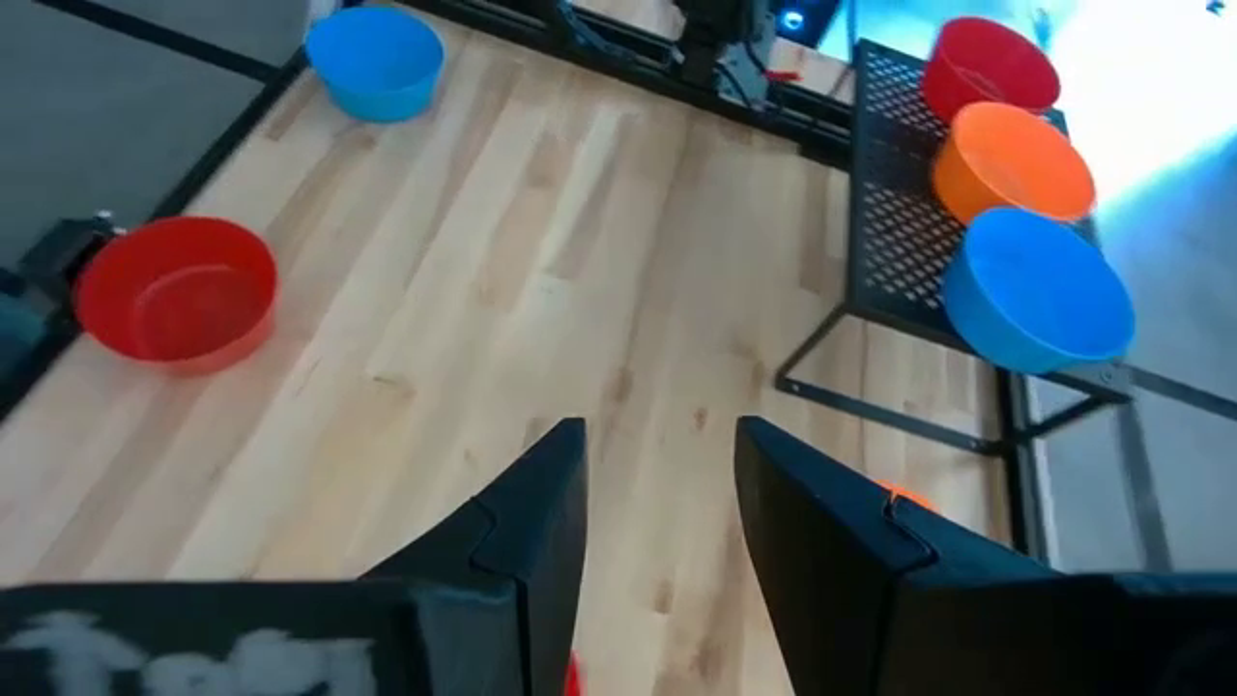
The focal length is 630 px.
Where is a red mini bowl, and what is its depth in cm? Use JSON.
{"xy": [178, 287], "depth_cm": 46.3}
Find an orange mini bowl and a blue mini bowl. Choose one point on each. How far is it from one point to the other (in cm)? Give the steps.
Orange mini bowl: at (1011, 165), depth ~ 48.7 cm
Blue mini bowl: at (1036, 298), depth ~ 44.1 cm
Offset across the image ~ 10.8 cm
Depth offset = 48.7 - 44.1 = 4.6 cm
Total distance = sqrt(offset across the image**2 + depth offset**2) = sqrt(10.8**2 + 4.6**2) = 11.7 cm
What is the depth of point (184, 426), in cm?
42.1
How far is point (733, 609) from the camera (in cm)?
44.1
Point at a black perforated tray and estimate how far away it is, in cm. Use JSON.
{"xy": [903, 231], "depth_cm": 47.1}
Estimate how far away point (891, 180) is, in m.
0.50
